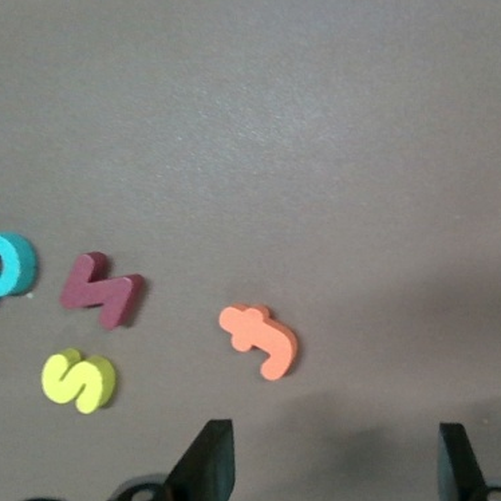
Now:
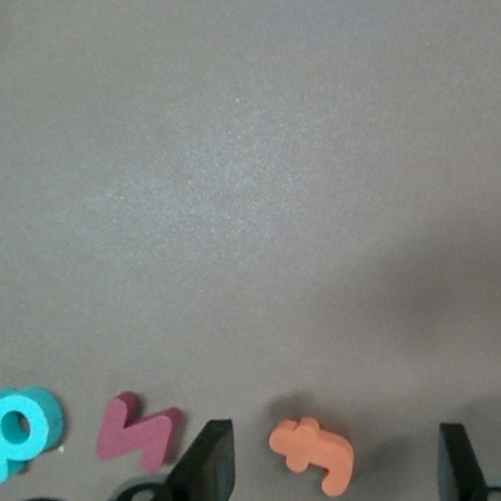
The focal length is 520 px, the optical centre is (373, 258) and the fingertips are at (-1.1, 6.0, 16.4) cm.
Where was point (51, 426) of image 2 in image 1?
[23, 270]
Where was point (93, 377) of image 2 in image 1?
[68, 231]
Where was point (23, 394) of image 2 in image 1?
[2, 235]
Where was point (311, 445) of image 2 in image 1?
[257, 328]
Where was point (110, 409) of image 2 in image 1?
[79, 262]
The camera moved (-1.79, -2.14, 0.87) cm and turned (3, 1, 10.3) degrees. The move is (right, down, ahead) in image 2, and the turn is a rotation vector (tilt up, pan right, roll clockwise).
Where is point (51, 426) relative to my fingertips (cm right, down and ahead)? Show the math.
In image 1: (23, 270)
Lens distortion: small
Without the rotation = (23, 270) rotated by (-3, -1, -10.3) degrees = (18, 362)
Disparity in y = 362 - 426 = -64 px
Pixels from centre = 362 - 258 = 104 px
Depth = (focal length * move down - pixels from centre * move ahead) / disparity = (520 * (-2.14) - 104 * 0.87) / (-64) = (-1112.8 - 90.48) / (-64) = -1203.28 / (-64) = 18.8 cm
Right of the camera: about -11.8 cm
Down from the camera: about 6.2 cm
From the fingertips = (right, down, depth) - fingertips = (-11.8, 6.2, 18.8) - (-1.1, 6.0, 16.4) = (-10.7, 0.2, 2.4) cm
Would closing now pinch that exact spot? no
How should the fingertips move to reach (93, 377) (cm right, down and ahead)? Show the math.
In image 1: (68, 231)
Lens distortion: small
Without the rotation = (68, 231) rotated by (-3, -1, -10.3) degrees = (58, 314)
Disparity in y = 314 - 377 = -63 px
Pixels from centre = 314 - 258 = 56 px
Depth = (focal length * move down - pixels from centre * move ahead) / disparity = (520 * (-2.14) - 56 * 0.87) / (-63) = (-1112.8 - 48.72) / (-63) = -1161.52 / (-63) = 18.4 cm
Right of the camera = (x - centre x) * depth / focal length = (93 - 373) * 18.4 / 520 = -9.9 cm
Down from the camera = (y - centre y) * depth / focal length = (377 - 258) * 18.4 / 520 = 4.2 cm
From the fingertips = (right, down, depth) - fingertips = (-9.9, 4.2, 18.4) - (-1.1, 6.0, 16.4) = (-8.8, -1.8, 2.0) cm
Would closing now pinch that exact spot? no
